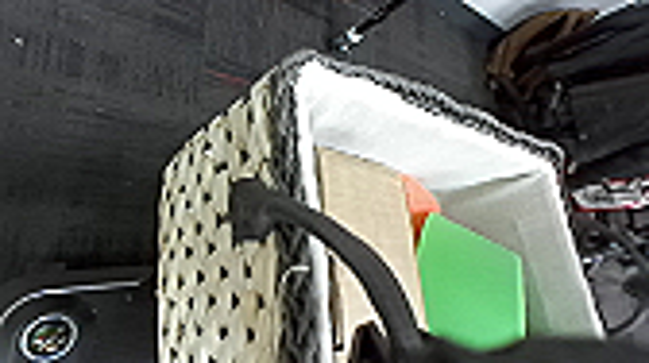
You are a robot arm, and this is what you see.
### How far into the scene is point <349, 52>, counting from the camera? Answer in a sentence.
The depth is 122.5 centimetres.

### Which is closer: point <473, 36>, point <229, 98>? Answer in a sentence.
Point <229, 98> is closest.

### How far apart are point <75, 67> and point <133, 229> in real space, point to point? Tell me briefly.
roughly 36.0 centimetres

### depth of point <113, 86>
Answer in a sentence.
It's about 75.9 centimetres away.

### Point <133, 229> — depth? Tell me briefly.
Estimated at 74.2 centimetres.

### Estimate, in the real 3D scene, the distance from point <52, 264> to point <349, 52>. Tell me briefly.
105.0 centimetres or so.

